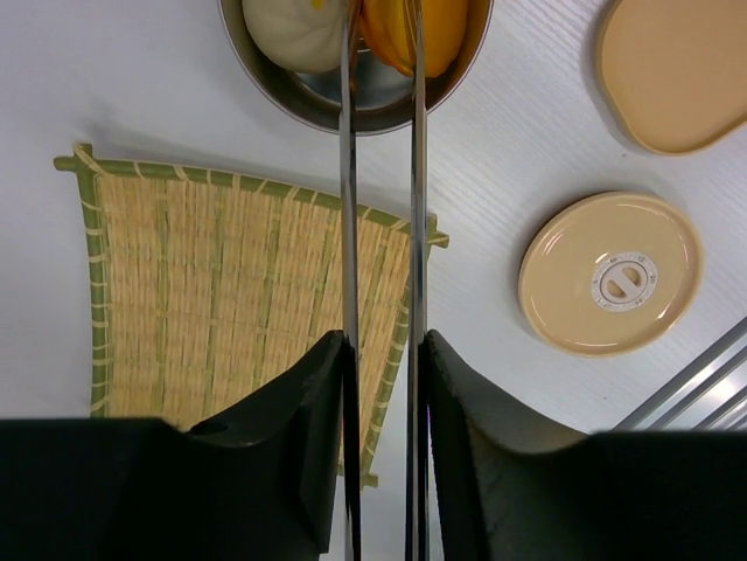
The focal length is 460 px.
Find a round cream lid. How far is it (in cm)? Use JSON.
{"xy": [611, 275], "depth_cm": 29.7}
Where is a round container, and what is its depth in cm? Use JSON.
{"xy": [288, 87], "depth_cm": 23.1}
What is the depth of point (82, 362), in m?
0.331
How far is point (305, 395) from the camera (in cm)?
9.1
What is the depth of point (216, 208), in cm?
27.9
